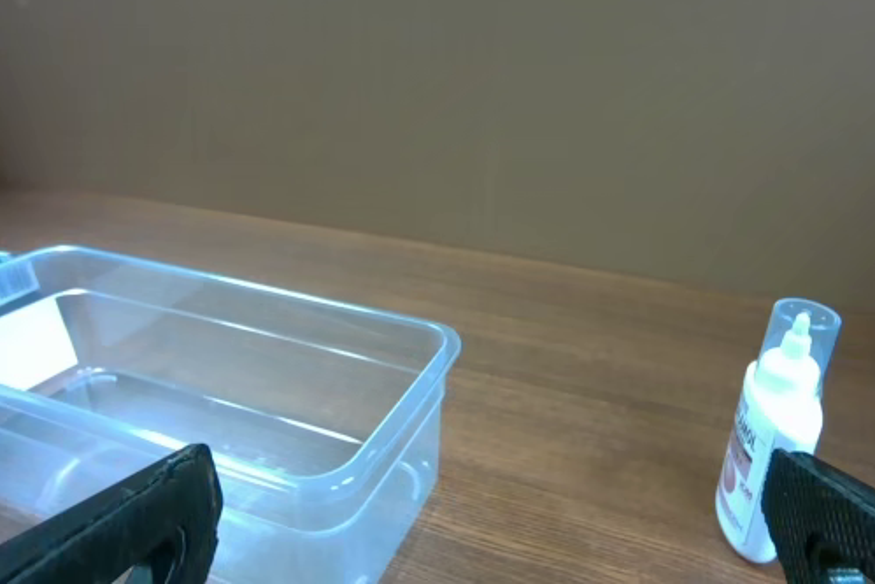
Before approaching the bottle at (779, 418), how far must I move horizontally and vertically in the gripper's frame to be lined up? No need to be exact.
13cm to the right, 10cm down
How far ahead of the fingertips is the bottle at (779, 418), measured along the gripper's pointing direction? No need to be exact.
around 14cm
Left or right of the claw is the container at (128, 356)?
left
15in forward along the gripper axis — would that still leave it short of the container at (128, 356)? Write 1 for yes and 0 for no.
0
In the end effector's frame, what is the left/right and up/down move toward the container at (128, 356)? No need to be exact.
27cm to the left, 16cm down
